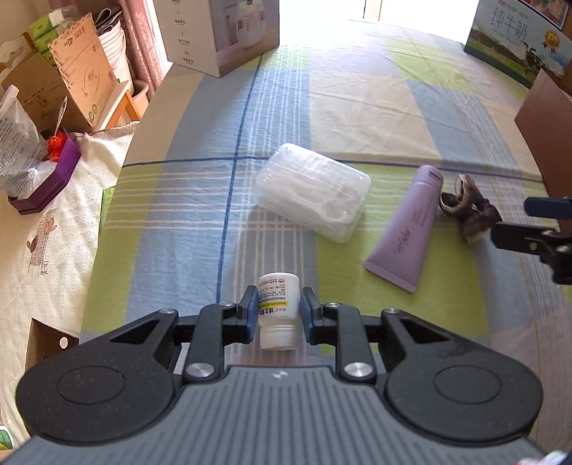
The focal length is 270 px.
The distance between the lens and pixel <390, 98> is 12.0 in.
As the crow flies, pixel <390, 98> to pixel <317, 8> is 57.0 in.
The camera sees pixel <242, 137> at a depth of 10.4 in.
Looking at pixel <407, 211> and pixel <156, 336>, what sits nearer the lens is pixel <156, 336>.
